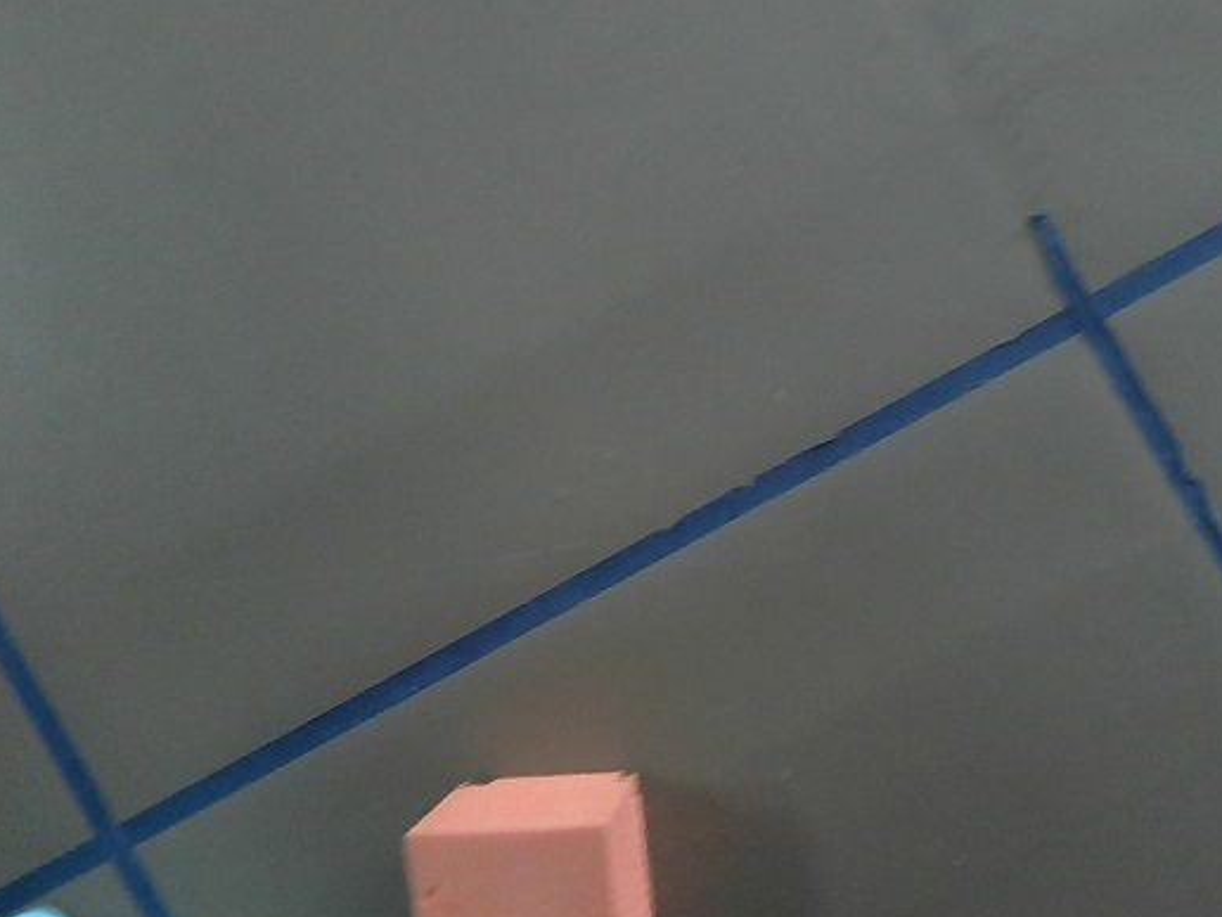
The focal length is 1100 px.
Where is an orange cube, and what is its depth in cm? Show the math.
Position in the image: (524, 866)
Opposite edges: (412, 909), (650, 889)
Span in pixels = sqrt((650 - 412)^2 + (909 - 889)^2) = 239 px
Real span ≈ 7.6 cm
Depth = focal length * real span / span in pixels = 1100 * 7.6 / 239 = 35.0 cm
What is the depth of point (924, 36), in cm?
38.3
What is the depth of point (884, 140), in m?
0.383
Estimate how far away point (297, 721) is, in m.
0.392
